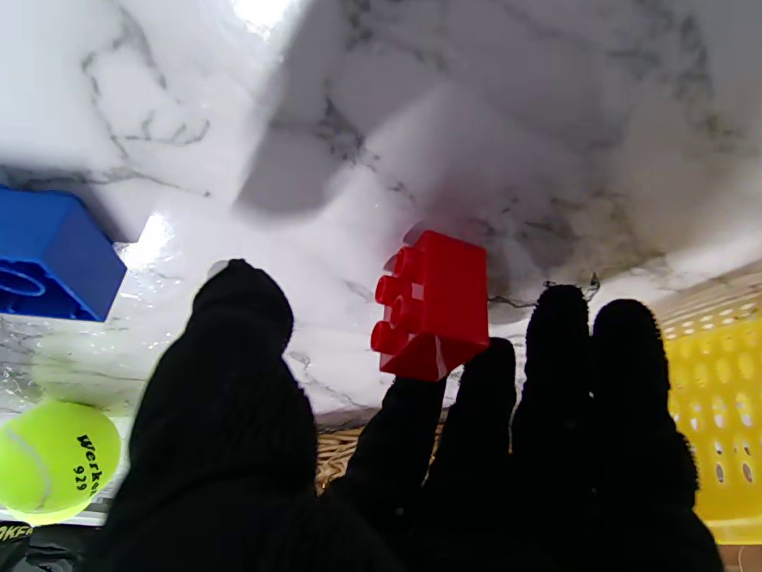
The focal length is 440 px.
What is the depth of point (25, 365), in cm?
22.0
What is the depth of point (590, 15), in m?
0.07
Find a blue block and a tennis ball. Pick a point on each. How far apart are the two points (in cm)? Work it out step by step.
Blue block: at (20, 253), depth ≈ 9.8 cm
Tennis ball: at (52, 459), depth ≈ 24.3 cm
Difference across the image ≈ 15.8 cm
Depth difference = 24.3 - 9.8 = 14.5 cm
Straight-line distance = √(difference across the image² + depth difference²) = √(15.8² + 14.5²) = 21.4 cm
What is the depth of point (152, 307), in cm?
16.5
